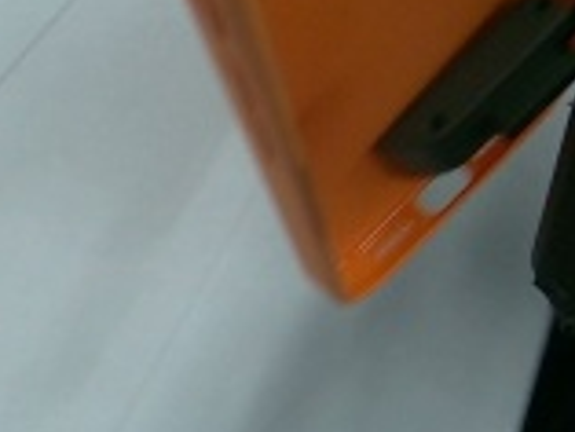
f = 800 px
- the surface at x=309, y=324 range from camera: 26.2 cm
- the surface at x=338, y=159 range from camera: 14.8 cm
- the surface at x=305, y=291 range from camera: 26.7 cm
